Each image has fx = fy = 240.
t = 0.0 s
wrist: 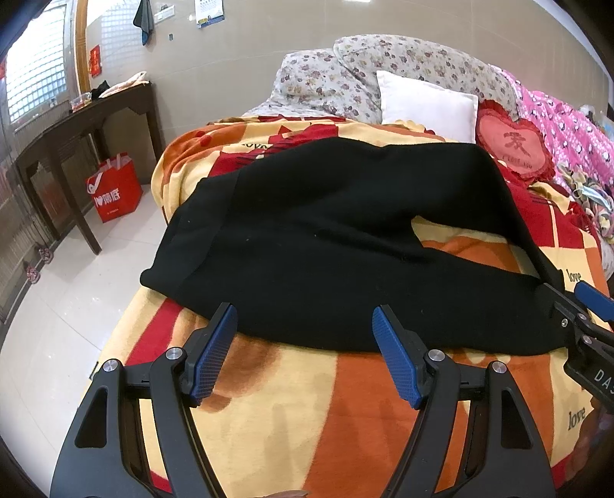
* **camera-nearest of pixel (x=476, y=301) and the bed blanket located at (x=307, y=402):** The bed blanket located at (x=307, y=402)
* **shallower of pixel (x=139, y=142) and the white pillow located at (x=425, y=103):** The white pillow located at (x=425, y=103)
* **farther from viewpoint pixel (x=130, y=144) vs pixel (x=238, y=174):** Pixel (x=130, y=144)
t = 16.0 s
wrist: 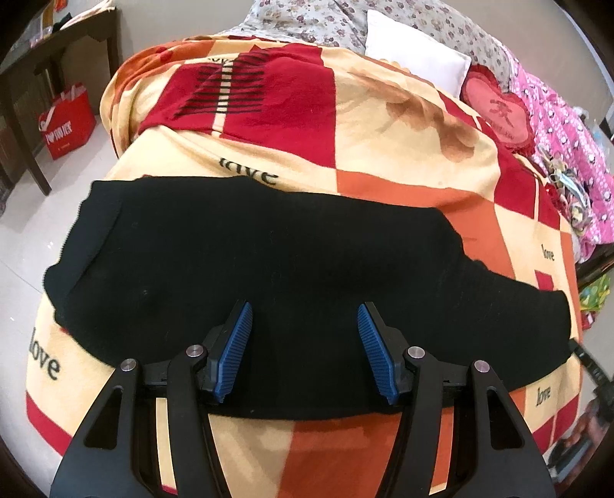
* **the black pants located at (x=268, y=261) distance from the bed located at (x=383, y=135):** 20.5 cm
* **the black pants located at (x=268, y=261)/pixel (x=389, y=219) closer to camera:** The black pants located at (x=268, y=261)
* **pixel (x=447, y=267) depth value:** 14.6 cm
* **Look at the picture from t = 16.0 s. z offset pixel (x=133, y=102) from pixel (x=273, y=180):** 7.9 cm
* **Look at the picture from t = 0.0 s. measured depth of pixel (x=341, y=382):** 16.0 cm
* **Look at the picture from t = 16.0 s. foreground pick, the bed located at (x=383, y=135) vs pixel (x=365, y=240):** Pixel (x=365, y=240)
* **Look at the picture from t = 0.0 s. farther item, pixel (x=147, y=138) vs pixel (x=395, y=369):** Pixel (x=147, y=138)
